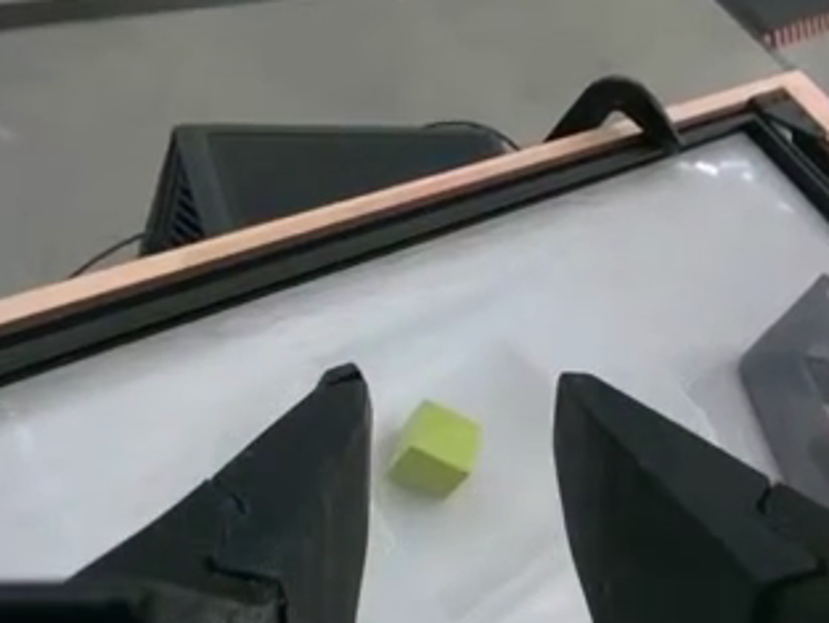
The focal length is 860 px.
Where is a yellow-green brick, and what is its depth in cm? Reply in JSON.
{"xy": [430, 465], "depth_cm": 39.3}
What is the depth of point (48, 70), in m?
1.607
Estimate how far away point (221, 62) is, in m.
1.787
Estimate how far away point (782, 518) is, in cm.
6.7
